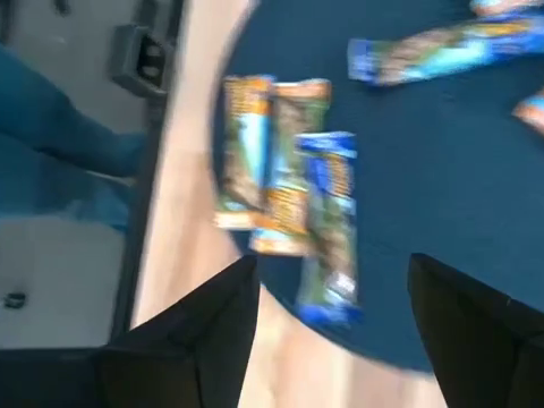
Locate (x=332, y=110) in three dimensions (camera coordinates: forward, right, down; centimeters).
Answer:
(29.0, 4.9, -7.5)

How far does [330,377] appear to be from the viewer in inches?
10.65

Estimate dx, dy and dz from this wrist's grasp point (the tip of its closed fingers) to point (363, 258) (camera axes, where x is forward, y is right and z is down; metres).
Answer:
(0.160, 0.049, 0.022)

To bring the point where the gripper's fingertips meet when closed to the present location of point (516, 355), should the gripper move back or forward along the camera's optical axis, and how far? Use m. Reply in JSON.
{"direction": "back", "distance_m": 0.052}

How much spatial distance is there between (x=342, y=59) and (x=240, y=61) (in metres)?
0.09

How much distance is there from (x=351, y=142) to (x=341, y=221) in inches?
2.58

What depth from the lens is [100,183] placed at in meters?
1.01

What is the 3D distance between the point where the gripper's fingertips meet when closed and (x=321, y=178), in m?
0.16

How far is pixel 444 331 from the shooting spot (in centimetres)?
7.9

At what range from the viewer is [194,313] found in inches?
2.73

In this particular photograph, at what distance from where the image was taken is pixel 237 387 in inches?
3.28

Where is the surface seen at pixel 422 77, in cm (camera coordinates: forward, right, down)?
(26.6, 11.3, -9.5)

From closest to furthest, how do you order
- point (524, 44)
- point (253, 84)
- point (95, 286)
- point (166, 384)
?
point (166, 384) < point (524, 44) < point (253, 84) < point (95, 286)

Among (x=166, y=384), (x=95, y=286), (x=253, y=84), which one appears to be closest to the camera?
(x=166, y=384)

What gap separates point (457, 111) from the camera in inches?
10.17

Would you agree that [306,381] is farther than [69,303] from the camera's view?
No

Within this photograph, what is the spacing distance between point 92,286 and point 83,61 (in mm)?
923

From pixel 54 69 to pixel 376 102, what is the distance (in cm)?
173.8

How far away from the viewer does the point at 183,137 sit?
0.33 m

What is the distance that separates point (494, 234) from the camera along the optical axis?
0.790 ft

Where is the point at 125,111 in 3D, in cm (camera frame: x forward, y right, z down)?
(146.6, -56.7, -35.9)

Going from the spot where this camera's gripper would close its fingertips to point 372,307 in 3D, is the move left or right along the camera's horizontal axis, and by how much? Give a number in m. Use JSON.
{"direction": "right", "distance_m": 0.054}

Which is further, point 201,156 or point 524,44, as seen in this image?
point 201,156

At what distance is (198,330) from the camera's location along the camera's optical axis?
6.3cm

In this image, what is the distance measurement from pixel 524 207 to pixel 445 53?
0.12 metres
